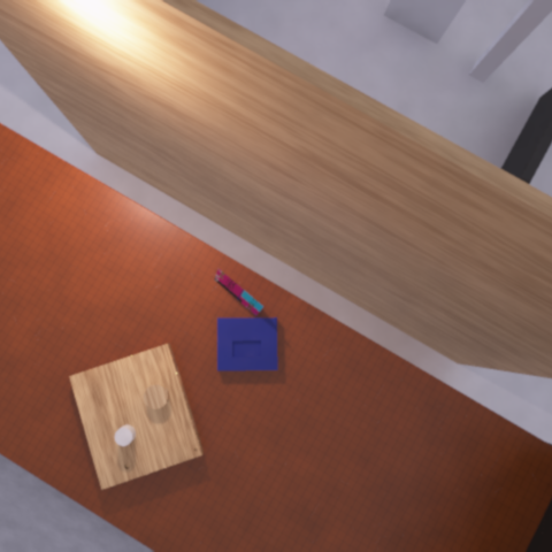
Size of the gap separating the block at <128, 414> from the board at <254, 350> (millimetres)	73
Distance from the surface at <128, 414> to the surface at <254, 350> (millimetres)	266
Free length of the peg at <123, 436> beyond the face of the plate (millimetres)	26
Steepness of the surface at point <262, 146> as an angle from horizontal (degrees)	90
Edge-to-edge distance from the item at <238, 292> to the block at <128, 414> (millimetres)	150
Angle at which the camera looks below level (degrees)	83
